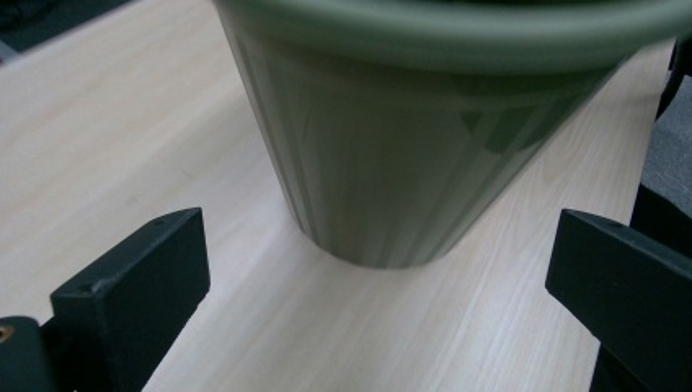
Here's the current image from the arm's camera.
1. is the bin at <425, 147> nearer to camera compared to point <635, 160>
yes
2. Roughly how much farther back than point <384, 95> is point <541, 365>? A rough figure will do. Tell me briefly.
Something like 110mm.
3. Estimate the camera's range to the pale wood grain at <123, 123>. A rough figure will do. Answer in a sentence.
That's 336mm.
